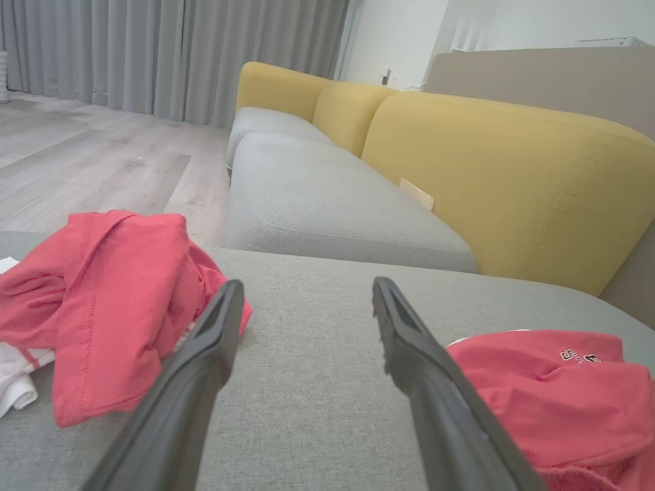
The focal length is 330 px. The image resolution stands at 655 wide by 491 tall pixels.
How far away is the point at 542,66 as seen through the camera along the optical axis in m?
1.152

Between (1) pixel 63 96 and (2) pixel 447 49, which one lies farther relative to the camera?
(1) pixel 63 96

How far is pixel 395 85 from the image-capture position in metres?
2.151

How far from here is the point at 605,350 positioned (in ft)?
1.155

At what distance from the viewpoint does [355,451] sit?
216 millimetres

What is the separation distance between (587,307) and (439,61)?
5.155 ft

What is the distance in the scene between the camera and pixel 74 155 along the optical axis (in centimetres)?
167.9

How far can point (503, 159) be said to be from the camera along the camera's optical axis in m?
0.839

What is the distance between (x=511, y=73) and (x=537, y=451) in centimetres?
142.2

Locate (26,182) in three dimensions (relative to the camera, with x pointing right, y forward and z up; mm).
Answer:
(-1240, 1272, 264)

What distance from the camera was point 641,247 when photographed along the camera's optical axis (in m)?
0.807

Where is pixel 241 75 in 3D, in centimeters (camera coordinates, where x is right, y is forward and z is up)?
(-68.2, 263.2, 134.4)

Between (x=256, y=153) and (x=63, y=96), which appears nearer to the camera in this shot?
(x=256, y=153)

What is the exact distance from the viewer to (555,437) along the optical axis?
223mm

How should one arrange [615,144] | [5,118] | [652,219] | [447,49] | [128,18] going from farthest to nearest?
[128,18] → [5,118] → [447,49] → [652,219] → [615,144]

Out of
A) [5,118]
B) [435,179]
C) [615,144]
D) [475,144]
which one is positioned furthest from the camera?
[5,118]

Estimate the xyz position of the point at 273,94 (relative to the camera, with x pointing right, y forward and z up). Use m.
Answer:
(-0.426, 2.657, 1.195)

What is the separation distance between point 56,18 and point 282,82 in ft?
6.979

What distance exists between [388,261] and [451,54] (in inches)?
55.49

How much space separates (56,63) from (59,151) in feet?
6.401

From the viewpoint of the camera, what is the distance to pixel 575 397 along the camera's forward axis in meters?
0.254

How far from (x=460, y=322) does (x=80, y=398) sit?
0.362 meters
